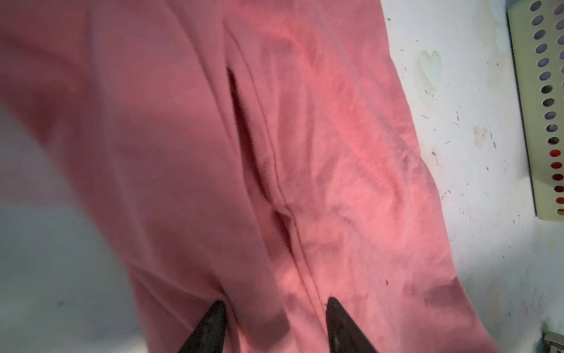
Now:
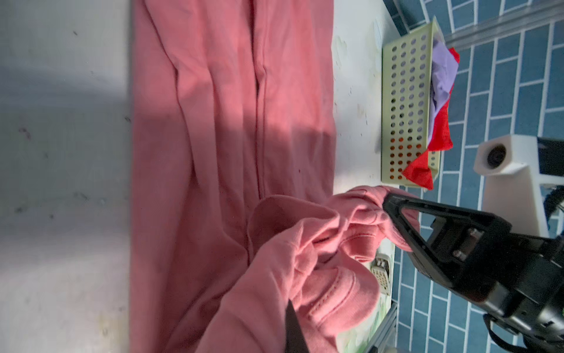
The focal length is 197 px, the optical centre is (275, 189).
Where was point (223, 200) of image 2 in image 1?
out of view
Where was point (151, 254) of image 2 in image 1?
out of view
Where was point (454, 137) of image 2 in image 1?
out of view
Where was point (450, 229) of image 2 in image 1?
moved
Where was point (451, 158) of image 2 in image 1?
out of view
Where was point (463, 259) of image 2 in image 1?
out of view
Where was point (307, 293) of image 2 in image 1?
out of view
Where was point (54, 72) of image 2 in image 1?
out of view
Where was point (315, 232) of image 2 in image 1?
out of view
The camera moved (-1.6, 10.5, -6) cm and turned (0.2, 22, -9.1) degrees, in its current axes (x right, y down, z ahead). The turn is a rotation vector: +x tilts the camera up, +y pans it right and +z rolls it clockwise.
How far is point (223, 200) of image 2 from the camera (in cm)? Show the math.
In image 1: out of view, so can't triangulate
Depth by eye ≈ 15.8 cm
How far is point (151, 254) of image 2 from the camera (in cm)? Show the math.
In image 1: out of view, so can't triangulate
Depth by eye ≈ 12.5 cm
